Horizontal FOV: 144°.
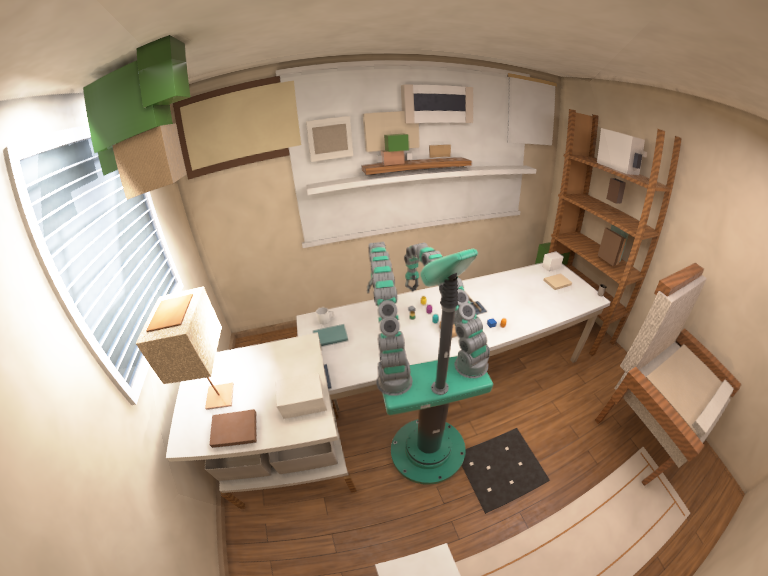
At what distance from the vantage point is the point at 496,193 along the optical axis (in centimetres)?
304.1

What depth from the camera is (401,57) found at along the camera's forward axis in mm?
2087

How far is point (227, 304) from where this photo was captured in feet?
9.502

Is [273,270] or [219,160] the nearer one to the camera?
[219,160]

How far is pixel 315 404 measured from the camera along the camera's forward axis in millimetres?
1304

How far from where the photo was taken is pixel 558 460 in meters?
1.752

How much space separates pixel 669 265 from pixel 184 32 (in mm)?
3642

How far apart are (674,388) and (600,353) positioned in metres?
1.234

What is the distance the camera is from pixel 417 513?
5.227ft

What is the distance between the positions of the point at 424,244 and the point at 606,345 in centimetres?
246.7

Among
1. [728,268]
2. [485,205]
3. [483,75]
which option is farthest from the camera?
[485,205]

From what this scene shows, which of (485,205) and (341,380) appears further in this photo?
(485,205)

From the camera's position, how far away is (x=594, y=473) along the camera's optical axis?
5.198 feet

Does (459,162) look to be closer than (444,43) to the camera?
No

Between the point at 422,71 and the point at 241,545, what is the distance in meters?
3.904

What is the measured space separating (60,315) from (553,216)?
174.12 inches

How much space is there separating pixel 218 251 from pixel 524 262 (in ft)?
11.882

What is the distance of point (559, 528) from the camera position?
1.316 metres

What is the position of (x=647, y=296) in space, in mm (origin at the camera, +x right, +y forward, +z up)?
(2553, 2175, -82)

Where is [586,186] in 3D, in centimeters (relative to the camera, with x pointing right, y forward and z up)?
(212.9, 258.9, 106.7)

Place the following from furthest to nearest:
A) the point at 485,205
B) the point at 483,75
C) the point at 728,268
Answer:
the point at 485,205
the point at 483,75
the point at 728,268

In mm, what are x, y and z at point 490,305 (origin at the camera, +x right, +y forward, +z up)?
(789, 2162, -130)

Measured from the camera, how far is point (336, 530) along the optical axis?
4.945ft
